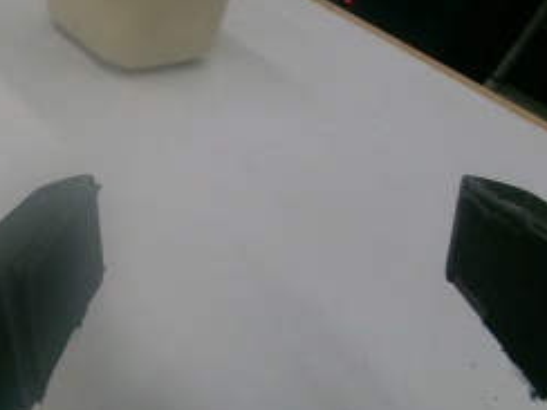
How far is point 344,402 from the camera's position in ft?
0.500

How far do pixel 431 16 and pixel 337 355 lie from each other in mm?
1704

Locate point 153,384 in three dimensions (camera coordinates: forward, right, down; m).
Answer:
(0.134, -0.033, 0.050)

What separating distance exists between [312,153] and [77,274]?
18.7cm

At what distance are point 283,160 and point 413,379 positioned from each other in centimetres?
11.8

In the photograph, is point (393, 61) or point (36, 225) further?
point (393, 61)

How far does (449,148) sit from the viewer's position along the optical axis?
1.054ft

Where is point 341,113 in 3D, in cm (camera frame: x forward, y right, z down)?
(30.9, 4.2, -5.8)

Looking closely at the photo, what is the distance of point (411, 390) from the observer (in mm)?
164

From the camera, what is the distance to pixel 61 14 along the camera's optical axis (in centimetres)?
25.3

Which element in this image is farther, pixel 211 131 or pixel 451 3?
pixel 451 3

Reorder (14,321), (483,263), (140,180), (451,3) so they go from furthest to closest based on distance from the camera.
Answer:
(451,3) → (140,180) → (483,263) → (14,321)

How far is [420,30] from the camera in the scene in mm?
1693

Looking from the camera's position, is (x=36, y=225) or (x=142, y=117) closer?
(x=36, y=225)

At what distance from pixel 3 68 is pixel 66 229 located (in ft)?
0.610

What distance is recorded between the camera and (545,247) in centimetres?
7.6

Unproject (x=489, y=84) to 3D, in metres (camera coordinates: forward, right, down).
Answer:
(1.581, 0.681, -0.385)

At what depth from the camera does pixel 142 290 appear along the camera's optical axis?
0.156 m

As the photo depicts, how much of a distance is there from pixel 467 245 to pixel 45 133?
17.1 cm

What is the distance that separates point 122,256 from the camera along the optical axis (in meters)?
0.163

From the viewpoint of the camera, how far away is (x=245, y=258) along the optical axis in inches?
7.21

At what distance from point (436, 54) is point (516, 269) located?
170.5 cm

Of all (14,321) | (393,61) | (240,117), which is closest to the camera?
(14,321)
